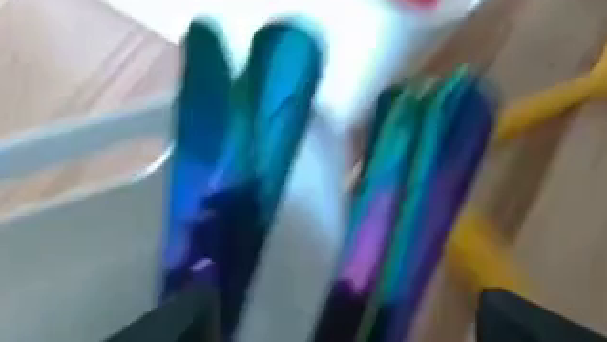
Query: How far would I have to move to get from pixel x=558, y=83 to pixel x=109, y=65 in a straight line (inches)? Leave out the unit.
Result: 8.1
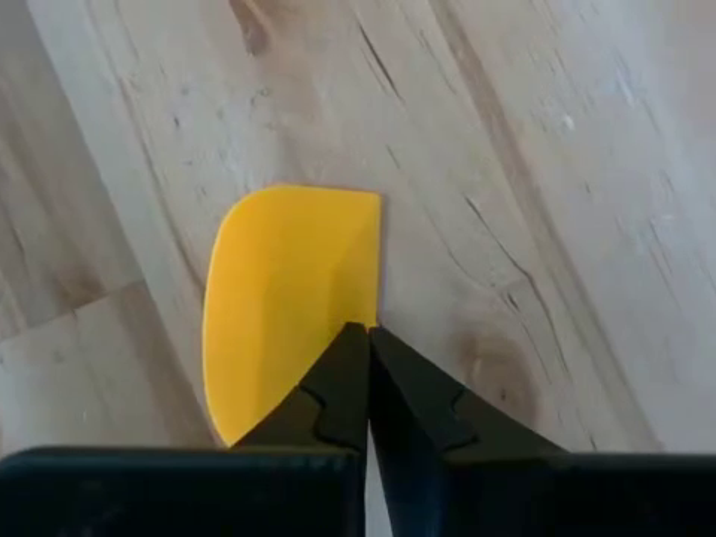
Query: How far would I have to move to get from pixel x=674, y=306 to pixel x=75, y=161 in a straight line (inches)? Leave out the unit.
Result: 5.6
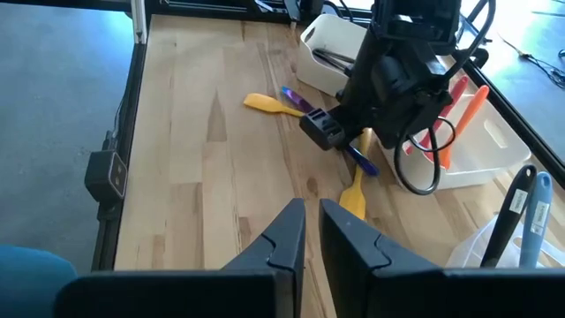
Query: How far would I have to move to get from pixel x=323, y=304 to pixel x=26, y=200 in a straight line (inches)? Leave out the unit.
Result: 51.5
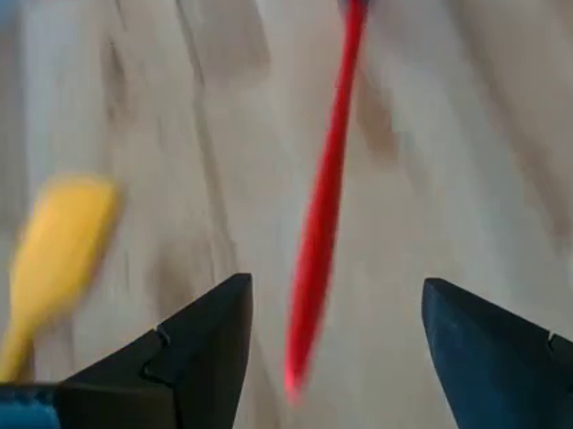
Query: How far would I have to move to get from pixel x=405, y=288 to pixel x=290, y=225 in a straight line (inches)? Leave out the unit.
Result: 2.2
